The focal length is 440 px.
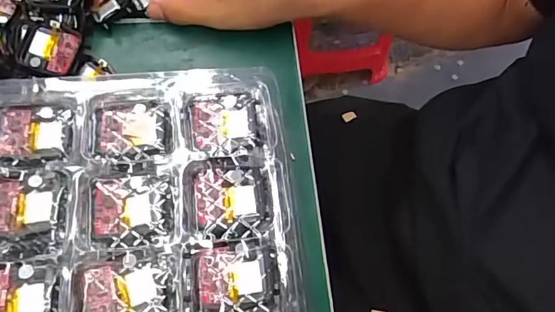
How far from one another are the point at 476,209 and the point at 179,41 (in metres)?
0.288

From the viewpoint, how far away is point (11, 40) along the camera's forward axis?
1.061 feet

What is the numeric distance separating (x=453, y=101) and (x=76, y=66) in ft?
1.226

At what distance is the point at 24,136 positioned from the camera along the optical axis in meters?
0.257

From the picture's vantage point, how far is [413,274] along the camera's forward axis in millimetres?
424

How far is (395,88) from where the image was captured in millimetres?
1236

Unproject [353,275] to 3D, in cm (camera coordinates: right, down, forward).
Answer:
(8.0, 12.6, 45.5)

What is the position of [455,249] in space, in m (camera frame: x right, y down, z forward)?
(0.159, 0.084, 0.390)

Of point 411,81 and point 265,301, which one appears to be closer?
point 265,301

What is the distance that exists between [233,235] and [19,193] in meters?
0.124

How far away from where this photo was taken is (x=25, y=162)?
247 mm

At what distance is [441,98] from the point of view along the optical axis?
0.499 meters

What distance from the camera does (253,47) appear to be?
35.4 centimetres

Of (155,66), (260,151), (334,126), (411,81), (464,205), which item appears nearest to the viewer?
(260,151)

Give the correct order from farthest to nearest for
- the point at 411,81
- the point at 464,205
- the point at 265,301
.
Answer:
the point at 411,81, the point at 464,205, the point at 265,301

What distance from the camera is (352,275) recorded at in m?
0.456

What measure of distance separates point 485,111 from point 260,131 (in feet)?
0.854

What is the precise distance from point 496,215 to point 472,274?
0.194 feet

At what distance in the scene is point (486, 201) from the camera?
14.65 inches

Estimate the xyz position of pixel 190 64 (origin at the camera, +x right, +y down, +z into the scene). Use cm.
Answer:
(-6.9, -7.3, 34.6)

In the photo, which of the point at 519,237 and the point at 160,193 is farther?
the point at 519,237

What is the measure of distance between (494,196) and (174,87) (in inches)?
10.89
